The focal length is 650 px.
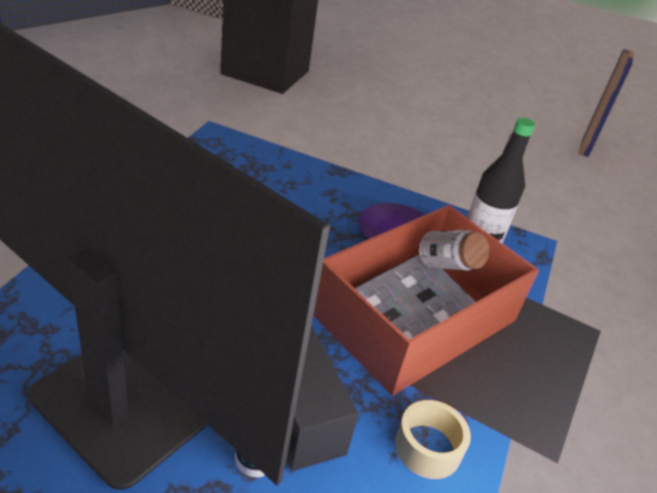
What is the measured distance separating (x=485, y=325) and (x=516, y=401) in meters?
0.127

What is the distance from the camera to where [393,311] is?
104.8 centimetres

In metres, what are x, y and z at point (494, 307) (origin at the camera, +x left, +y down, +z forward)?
(-0.263, 0.097, 1.051)

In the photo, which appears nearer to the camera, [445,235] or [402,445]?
[402,445]

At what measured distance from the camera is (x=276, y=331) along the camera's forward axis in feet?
1.848

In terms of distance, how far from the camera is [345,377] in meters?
1.006

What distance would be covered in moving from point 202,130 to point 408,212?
1.691 feet

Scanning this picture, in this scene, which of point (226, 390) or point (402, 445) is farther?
point (402, 445)

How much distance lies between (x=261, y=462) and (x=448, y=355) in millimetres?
444

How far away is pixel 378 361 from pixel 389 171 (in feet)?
6.159

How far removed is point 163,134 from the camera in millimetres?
541

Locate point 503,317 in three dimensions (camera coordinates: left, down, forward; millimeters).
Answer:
(-293, 119, 1111)

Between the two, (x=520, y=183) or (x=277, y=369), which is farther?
(x=520, y=183)

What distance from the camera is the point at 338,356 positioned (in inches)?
40.76

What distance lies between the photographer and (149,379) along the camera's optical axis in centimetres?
93.5

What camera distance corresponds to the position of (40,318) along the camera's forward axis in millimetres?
1002

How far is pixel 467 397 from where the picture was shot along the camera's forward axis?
1.012m
